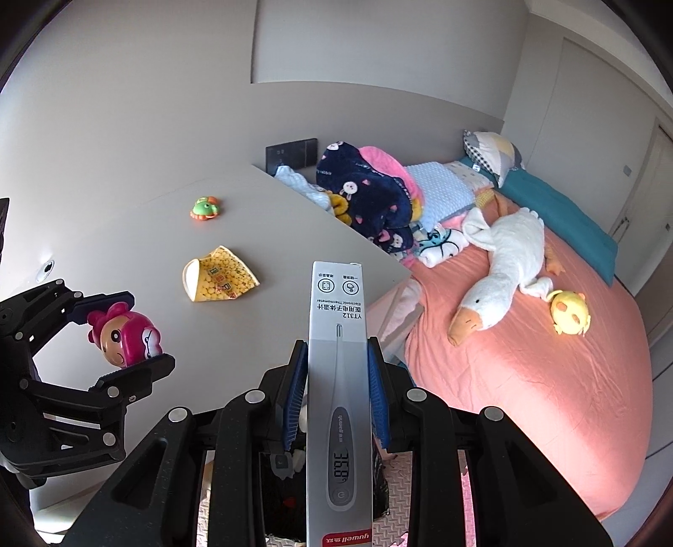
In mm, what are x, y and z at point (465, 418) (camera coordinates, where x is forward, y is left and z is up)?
(70, -43, -46)

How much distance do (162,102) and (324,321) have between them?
0.554 m

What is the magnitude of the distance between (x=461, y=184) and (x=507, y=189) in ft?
2.415

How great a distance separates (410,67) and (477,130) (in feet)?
3.636

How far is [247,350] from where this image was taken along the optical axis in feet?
0.879

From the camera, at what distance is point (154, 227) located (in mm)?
392

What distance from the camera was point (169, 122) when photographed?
374 millimetres

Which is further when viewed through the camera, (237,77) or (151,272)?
(237,77)

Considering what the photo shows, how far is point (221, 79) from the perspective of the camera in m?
0.384

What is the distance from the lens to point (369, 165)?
2.091 ft

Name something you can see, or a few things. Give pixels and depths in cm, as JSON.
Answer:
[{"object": "thermometer box", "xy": [338, 379], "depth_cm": 10.3}]

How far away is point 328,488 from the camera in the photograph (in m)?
0.075

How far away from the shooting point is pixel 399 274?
0.375 meters

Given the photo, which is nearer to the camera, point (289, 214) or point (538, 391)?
point (289, 214)

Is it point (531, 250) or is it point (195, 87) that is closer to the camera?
point (195, 87)

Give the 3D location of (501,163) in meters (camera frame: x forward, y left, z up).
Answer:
(1.304, -1.074, 0.779)

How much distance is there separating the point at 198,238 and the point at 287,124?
0.418 metres

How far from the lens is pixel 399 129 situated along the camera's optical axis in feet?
2.980
